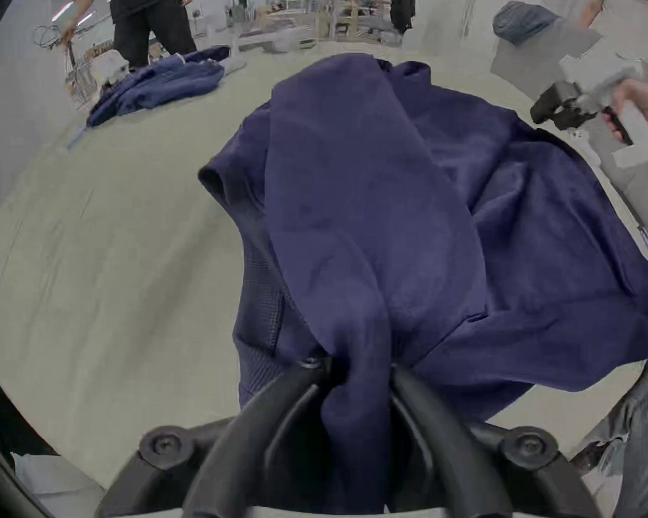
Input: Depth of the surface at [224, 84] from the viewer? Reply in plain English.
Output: That's 375 mm.
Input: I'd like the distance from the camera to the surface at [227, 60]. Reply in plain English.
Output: Roughly 421 mm from the viewpoint.
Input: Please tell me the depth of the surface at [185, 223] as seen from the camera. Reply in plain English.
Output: Approximately 194 mm.
